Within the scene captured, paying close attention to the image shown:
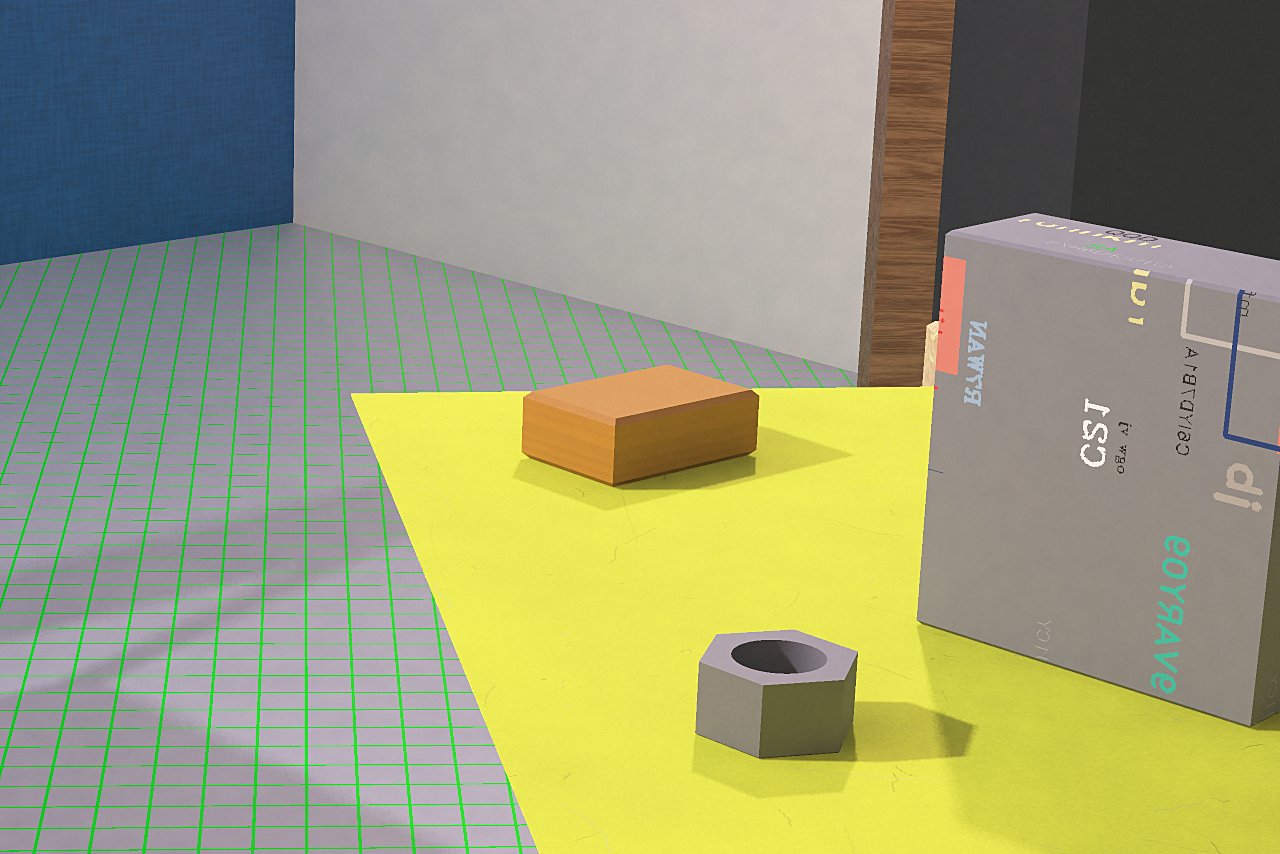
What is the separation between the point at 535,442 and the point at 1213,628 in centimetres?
19.3

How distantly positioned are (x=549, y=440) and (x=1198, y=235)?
4.049 ft

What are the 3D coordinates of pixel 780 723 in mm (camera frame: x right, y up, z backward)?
(24, -51, -475)

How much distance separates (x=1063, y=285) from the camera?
1.669 feet

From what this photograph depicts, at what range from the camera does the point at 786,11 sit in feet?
12.829

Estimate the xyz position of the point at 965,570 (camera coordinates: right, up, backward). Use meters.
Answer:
(0.063, -0.028, -0.535)

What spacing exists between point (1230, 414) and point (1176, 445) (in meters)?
0.013

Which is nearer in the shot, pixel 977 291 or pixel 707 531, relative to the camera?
pixel 977 291

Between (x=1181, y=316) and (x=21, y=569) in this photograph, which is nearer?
(x=1181, y=316)

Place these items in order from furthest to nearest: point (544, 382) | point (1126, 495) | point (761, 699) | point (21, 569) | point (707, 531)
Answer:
1. point (544, 382)
2. point (21, 569)
3. point (707, 531)
4. point (1126, 495)
5. point (761, 699)

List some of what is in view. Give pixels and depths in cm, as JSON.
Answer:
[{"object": "nut", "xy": [776, 693], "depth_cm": 47.3}]

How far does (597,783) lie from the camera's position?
46.2 cm

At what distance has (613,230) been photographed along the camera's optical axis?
4223mm

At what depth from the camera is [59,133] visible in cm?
437.3

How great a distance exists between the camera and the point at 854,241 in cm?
389.4

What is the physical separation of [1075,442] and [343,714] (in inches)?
84.07

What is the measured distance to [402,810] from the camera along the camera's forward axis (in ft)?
7.854

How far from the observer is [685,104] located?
407.5 centimetres
